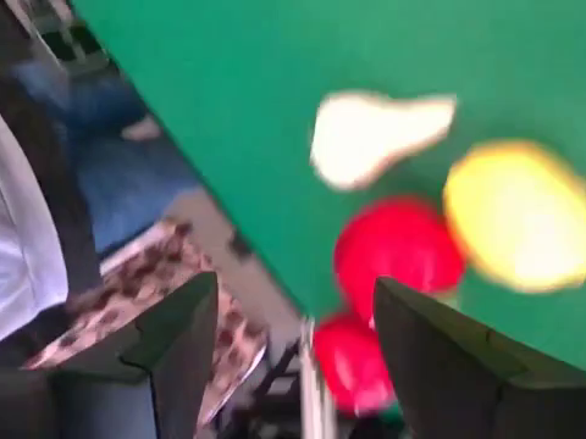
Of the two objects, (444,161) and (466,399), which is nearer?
(466,399)

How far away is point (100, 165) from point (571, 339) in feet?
2.03

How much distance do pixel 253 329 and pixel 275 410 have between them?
1.49 meters

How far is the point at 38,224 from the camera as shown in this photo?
50.3cm

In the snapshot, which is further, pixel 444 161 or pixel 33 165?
pixel 33 165

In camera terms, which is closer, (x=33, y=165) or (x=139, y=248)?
(x=33, y=165)

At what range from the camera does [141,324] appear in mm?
71

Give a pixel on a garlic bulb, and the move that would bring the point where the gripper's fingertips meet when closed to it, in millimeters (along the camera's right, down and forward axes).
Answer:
(377, 134), offset (40, -61, 92)

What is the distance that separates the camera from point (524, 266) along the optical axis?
0.17m

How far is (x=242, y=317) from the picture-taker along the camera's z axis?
192.9 centimetres

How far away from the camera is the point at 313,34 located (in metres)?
0.22

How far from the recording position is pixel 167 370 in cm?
6.2

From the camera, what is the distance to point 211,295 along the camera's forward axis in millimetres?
90

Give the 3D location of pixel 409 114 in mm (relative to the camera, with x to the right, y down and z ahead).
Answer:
(58, -53, 205)

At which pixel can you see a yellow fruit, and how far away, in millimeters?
(525,218), 171 millimeters

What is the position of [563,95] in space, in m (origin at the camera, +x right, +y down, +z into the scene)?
(0.114, -0.052, 0.176)

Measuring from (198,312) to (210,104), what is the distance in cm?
24.1

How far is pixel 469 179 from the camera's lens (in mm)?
181

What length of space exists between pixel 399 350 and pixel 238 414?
20.21 inches
